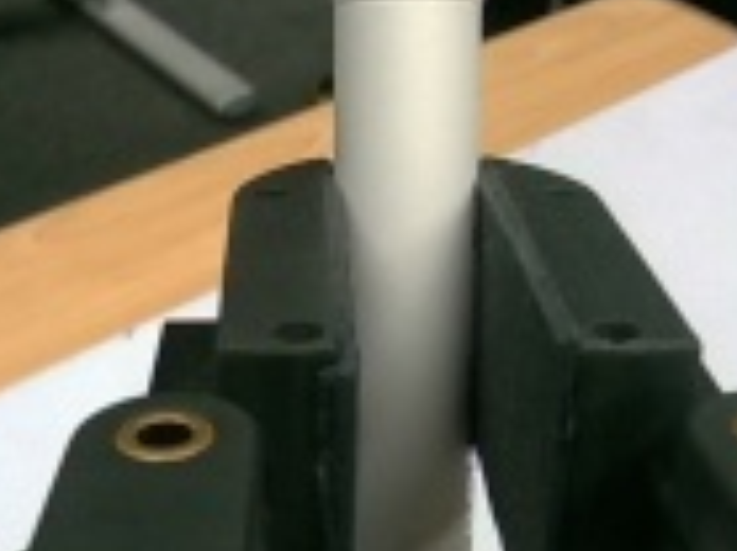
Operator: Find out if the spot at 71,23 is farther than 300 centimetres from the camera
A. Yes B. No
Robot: B
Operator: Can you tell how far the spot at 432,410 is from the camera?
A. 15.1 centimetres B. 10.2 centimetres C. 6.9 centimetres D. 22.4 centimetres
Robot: B
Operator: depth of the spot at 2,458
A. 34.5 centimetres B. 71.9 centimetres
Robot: A
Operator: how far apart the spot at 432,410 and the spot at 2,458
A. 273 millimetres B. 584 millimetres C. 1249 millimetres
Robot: A
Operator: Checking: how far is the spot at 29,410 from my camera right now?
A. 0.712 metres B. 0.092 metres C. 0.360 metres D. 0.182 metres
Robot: C
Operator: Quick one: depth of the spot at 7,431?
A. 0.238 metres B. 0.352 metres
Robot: B
